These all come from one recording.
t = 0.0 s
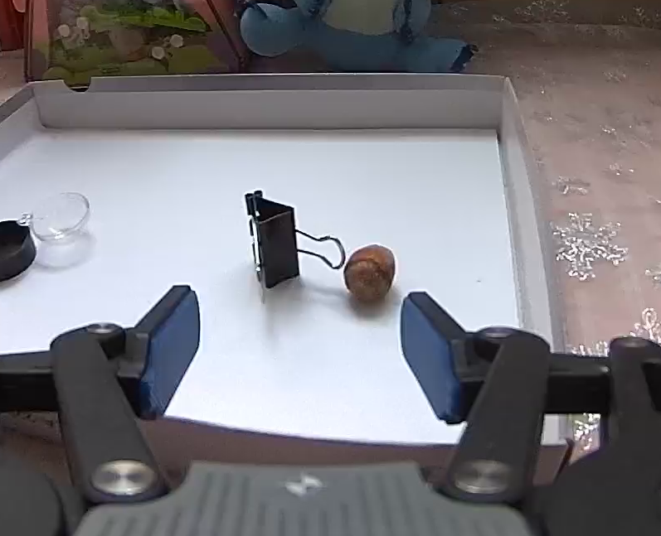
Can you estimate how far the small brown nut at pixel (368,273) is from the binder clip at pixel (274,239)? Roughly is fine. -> I'd say 38 millimetres.
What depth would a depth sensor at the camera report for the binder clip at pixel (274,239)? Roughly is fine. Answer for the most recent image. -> 237 millimetres from the camera.
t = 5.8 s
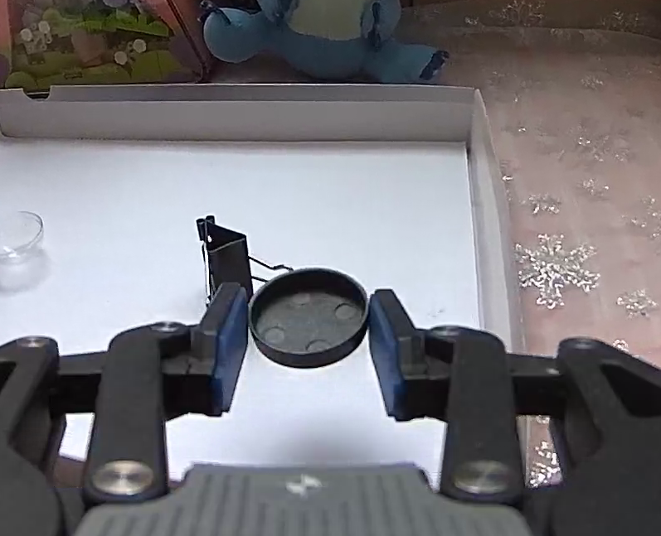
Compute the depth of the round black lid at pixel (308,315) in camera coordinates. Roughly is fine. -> It's 156 millimetres away.
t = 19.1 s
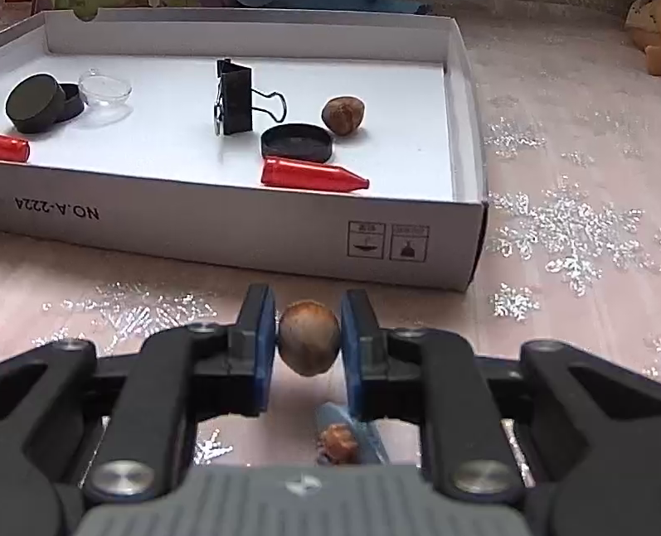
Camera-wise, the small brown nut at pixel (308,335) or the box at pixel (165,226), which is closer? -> The small brown nut, I think.
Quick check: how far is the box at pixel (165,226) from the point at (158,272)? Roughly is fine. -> Best guess: 17 millimetres.
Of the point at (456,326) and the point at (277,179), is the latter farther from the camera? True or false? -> True
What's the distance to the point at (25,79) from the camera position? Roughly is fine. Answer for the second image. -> That's 419 millimetres.
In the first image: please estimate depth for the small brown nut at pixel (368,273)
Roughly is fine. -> Estimated at 231 millimetres.
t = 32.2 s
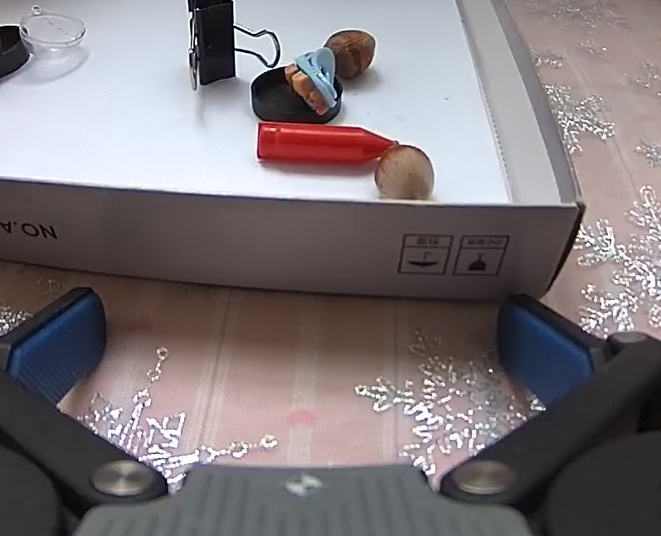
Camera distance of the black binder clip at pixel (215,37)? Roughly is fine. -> 219 millimetres, roughly.
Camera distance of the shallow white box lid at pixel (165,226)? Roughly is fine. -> Estimated at 141 millimetres.
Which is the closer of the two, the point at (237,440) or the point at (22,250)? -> Closer: the point at (237,440)
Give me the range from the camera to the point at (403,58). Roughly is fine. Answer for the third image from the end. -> Close to 375 millimetres.
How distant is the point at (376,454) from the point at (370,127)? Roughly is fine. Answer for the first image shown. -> Best guess: 226 millimetres.
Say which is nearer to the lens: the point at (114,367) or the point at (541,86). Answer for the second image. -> The point at (114,367) is nearer the lens.
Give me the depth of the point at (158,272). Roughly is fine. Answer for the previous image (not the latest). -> 215 millimetres.
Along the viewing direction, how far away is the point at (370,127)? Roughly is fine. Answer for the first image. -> Close to 340 millimetres.
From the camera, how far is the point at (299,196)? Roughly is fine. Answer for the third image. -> Approximately 196 millimetres.
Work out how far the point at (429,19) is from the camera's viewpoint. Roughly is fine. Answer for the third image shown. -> I'd say 371 millimetres.
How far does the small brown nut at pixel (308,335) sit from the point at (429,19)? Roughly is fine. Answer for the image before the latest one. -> Roughly 302 millimetres in a straight line.
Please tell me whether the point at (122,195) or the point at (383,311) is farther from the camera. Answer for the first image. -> That would be the point at (122,195).
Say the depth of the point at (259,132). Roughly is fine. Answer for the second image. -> Roughly 333 millimetres from the viewpoint.
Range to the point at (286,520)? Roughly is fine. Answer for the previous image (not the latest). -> Estimated at 56 millimetres.
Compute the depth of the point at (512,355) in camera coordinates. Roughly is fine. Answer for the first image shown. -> The camera is 90 millimetres from the point at (512,355).
